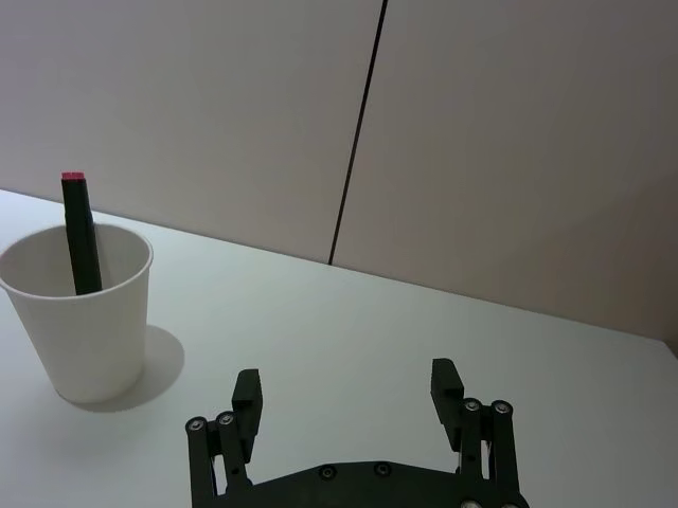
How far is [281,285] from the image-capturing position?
1.555 feet

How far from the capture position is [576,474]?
34.3 cm

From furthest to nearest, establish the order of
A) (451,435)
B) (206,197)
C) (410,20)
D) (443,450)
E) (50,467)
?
(206,197) → (410,20) → (443,450) → (50,467) → (451,435)

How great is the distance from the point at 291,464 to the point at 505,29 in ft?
1.313

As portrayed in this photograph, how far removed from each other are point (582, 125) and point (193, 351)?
0.420 metres

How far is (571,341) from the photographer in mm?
486

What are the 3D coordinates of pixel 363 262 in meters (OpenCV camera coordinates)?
(0.034, 0.010, 0.517)

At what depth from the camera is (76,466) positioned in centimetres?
27.5

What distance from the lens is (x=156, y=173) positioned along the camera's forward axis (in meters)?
0.488

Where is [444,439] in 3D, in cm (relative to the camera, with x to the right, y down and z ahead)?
(9.0, 15.5, 34.7)

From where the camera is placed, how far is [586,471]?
348mm

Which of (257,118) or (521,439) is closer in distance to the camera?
(521,439)

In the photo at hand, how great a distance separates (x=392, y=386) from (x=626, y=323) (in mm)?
334

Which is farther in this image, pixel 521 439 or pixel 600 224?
pixel 600 224

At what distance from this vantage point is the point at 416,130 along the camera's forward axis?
42.2cm

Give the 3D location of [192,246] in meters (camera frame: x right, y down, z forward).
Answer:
(-0.174, -0.010, 0.502)

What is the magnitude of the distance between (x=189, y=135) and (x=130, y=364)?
0.850ft

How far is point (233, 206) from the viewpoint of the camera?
0.499m

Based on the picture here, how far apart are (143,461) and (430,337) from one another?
0.950 feet

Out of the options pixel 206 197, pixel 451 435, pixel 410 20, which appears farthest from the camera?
pixel 206 197

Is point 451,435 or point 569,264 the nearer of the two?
point 451,435

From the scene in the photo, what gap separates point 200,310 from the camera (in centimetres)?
41.6

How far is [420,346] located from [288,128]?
26.6 centimetres
